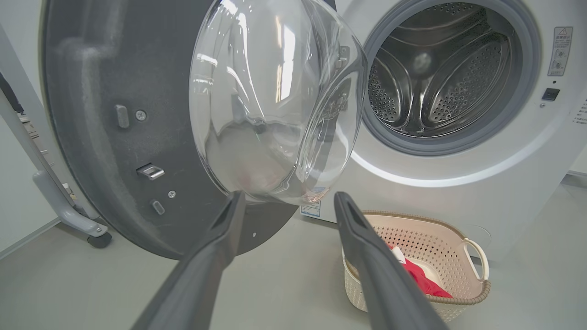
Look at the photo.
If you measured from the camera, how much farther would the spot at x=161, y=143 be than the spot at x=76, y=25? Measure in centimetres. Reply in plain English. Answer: The depth gap between the spot at x=76, y=25 and the farther spot at x=161, y=143 is 5.6 centimeters.
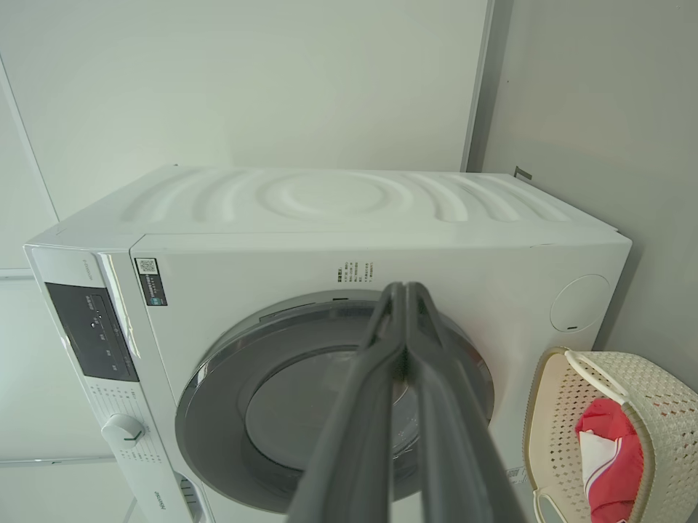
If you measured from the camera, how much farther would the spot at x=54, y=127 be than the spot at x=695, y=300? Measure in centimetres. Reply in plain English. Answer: The depth gap between the spot at x=695, y=300 and the farther spot at x=54, y=127 is 47.3 centimeters.
